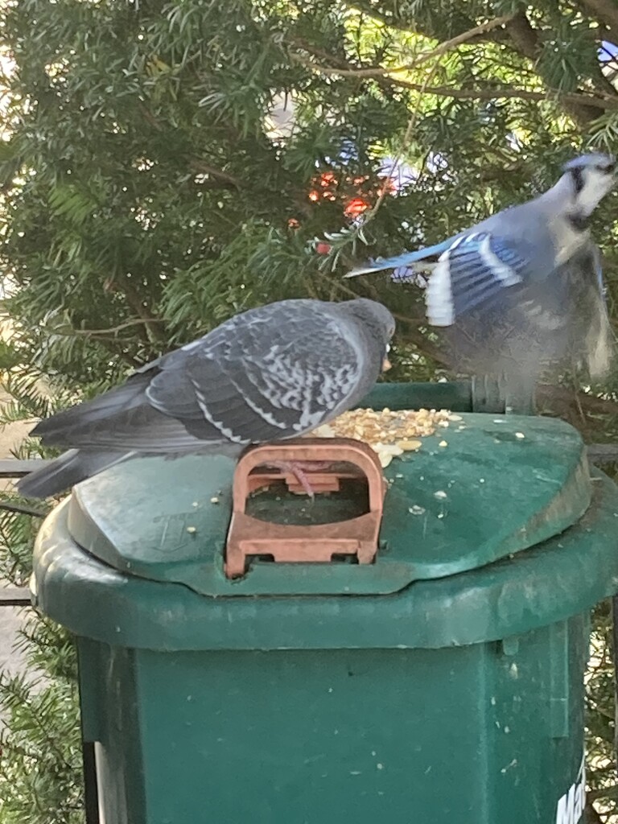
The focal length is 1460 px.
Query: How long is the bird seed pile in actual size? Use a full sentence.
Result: In the real world, the longest dimension of the bird seed pile is about 5.1 inches.
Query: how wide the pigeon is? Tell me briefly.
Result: The estimated width of the pigeon is 5.5 inches.
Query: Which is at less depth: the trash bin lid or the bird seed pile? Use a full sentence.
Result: Between the trash bin lid and the bird seed pile, the one more in the foreground is the trash bin lid.
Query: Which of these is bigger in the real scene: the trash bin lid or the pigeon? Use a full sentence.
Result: The larger object between the trash bin lid and the pigeon turns out to be the trash bin lid.
